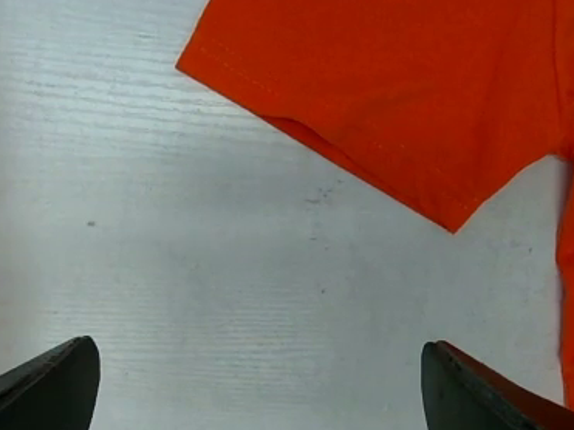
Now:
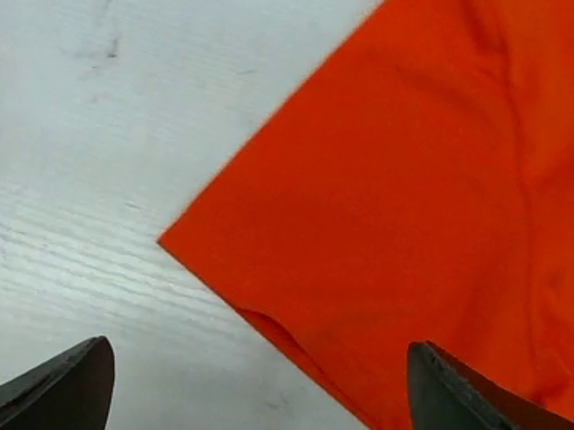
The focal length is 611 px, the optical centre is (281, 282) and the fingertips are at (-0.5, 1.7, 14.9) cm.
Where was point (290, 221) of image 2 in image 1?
[300, 18]
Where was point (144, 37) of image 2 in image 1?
out of view
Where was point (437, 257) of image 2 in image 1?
[455, 24]
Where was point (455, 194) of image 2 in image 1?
out of view
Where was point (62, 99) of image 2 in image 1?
out of view
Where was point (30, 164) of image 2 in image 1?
[40, 16]
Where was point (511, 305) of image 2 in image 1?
[535, 60]
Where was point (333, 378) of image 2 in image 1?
[365, 165]
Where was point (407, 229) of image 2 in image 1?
[422, 0]
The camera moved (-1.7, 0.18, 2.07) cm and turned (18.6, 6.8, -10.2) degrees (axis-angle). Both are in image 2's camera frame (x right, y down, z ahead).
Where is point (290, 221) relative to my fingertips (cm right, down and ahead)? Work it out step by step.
Match in image 1: (300, 18)
Lens distortion: small
Without the rotation = (300, 18) rotated by (-18.6, -6.8, 10.2) degrees = (254, 231)
Disparity in x = 254 - 290 = -36 px
Pixels from centre = 254 - 281 = -27 px
Depth = (focal length * move right - pixels from centre * move ahead) / disparity = (611 * (-1.7) - (-27) * 2.07) / (-36) = (-1038.7 - (-55.89)) / (-36) = -982.81 / (-36) = 27.3 cm
Right of the camera = (x - centre x) * depth / focal length = (290 - 281) * 27.3 / 611 = 0.4 cm
Down from the camera = (y - centre y) * depth / focal length = (221 - 282) * 27.3 / 611 = -2.7 cm
Offset = (right, down, depth) - fingertips = (0.4, -2.7, 27.3) - (-0.5, 1.7, 14.9) = (0.9, -4.4, 12.4) cm
Between the fingers? no
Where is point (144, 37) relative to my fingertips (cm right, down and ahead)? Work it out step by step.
Match in image 1: out of view, so can't triangulate
Estimated depth: about 26.9 cm
Right of the camera = (x - centre x) * depth / focal length = (144 - 281) * 26.9 / 611 = -6.0 cm
Down from the camera = (y - centre y) * depth / focal length = (37 - 282) * 26.9 / 611 = -10.8 cm
Offset = (right, down, depth) - fingertips = (-6.0, -10.8, 26.9) - (-0.5, 1.7, 14.9) = (-5.5, -12.5, 12.0) cm
Between the fingers? no
